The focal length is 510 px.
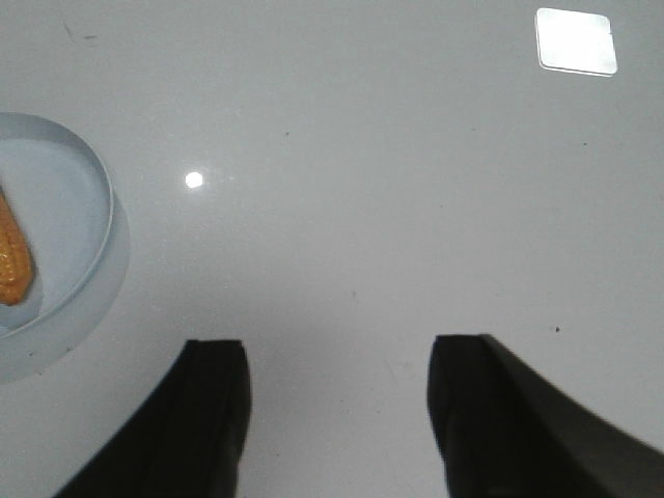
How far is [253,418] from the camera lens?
1.106 feet

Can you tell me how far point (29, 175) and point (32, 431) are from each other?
191 millimetres

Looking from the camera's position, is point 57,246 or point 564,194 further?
point 564,194

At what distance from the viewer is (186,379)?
9.6 cm

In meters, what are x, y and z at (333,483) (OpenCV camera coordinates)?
(0.003, 0.156, 0.326)

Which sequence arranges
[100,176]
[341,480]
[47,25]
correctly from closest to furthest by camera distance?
[341,480], [100,176], [47,25]

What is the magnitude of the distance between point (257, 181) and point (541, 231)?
23.1 centimetres

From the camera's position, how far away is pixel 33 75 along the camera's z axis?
440 mm

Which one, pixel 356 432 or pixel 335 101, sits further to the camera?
pixel 335 101

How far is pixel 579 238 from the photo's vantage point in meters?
0.412

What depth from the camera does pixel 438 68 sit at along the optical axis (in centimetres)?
47.6

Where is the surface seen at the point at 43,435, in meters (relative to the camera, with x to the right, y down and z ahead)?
(-0.180, 0.125, 0.326)

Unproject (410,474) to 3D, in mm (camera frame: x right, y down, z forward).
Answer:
(53, 153, 331)

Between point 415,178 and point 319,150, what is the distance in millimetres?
84

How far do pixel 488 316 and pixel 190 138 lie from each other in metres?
0.275

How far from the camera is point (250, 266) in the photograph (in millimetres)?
382

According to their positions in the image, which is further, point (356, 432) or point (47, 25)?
point (47, 25)

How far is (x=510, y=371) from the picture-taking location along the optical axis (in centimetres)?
9.5

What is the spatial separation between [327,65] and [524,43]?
195mm

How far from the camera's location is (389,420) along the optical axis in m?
0.343

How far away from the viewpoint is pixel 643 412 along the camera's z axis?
1.172 ft

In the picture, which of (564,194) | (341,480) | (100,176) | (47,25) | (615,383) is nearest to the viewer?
(341,480)

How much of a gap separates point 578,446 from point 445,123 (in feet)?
1.322
